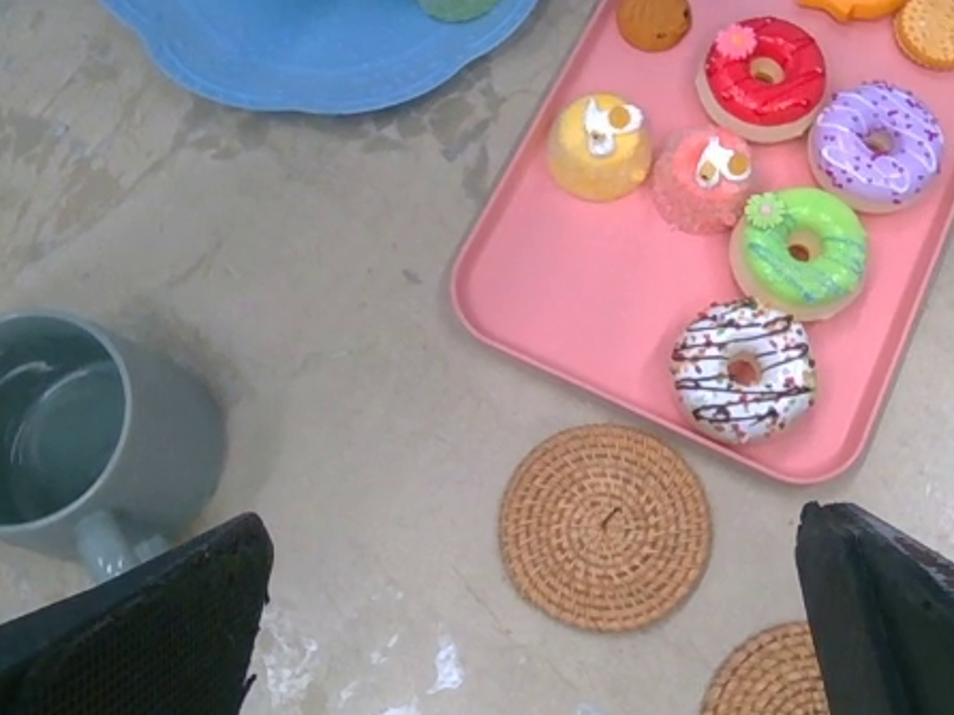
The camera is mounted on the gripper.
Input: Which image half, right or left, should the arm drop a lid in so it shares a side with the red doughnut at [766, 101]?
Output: right
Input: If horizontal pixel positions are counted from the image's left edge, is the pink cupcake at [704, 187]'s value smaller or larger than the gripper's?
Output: larger
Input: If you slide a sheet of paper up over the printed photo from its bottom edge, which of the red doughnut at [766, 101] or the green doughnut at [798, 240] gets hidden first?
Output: the green doughnut
